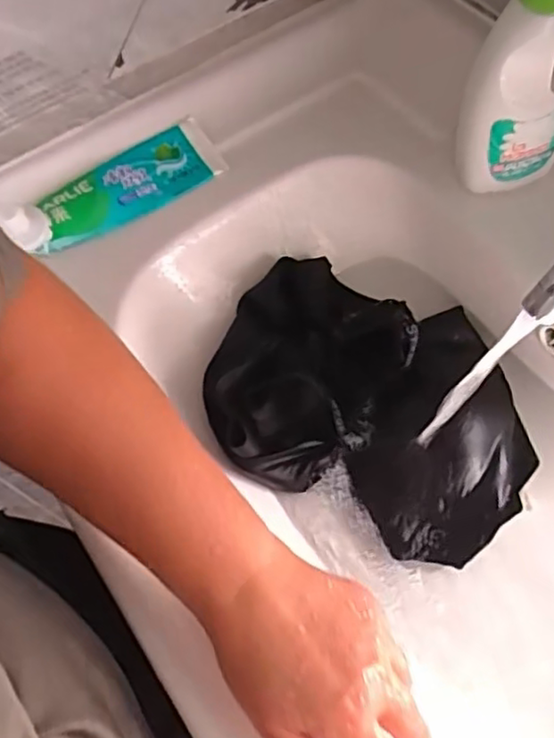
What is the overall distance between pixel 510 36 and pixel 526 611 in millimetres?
378

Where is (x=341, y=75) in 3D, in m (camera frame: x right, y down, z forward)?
(0.057, -0.259, 0.569)

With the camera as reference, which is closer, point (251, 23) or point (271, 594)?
point (271, 594)

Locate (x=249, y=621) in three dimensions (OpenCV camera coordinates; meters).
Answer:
(-0.013, 0.120, 0.326)

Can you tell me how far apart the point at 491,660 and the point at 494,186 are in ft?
1.106

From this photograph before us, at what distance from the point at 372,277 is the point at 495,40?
22.6 centimetres

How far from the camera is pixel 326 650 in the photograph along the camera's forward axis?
32.3cm

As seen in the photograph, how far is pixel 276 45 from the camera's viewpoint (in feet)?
1.842

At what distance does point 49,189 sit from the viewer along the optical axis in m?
0.519

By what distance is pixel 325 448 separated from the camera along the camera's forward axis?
0.491 meters

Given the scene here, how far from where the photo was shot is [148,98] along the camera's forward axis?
53.9 cm

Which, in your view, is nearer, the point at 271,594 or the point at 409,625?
the point at 271,594

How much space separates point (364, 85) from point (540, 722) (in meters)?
0.499

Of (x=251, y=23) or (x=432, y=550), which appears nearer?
(x=432, y=550)

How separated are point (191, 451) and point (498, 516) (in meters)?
0.255

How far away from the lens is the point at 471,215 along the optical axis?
1.767 ft

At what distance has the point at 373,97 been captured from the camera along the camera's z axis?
564 millimetres

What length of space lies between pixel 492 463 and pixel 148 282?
0.288 m

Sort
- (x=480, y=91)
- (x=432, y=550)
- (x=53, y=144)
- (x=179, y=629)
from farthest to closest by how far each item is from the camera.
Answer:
1. (x=53, y=144)
2. (x=432, y=550)
3. (x=480, y=91)
4. (x=179, y=629)

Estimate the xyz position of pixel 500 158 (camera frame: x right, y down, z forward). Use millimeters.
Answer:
(163, -154, 468)

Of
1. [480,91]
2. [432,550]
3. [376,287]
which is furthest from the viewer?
[376,287]

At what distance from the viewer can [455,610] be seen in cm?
45.8

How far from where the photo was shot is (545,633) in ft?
1.471
